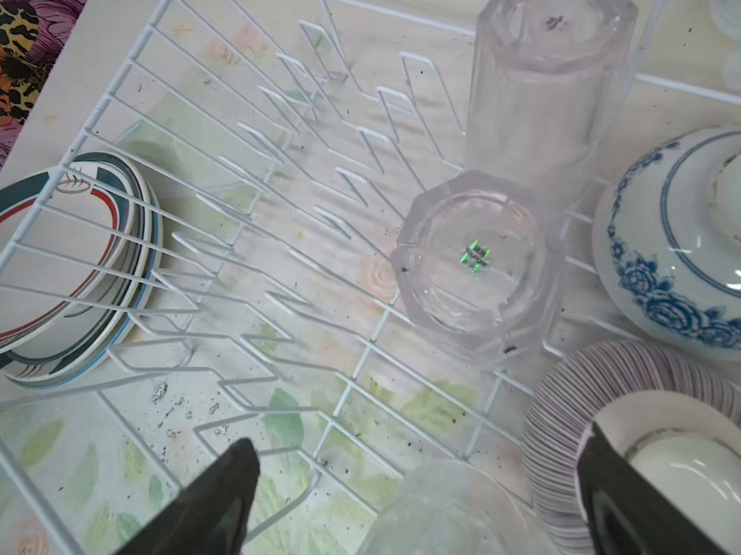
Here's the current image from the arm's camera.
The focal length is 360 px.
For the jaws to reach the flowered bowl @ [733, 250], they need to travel five inches right, one inch up and three inches forward.
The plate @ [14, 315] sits seventeen inches from the gripper's fingertips.
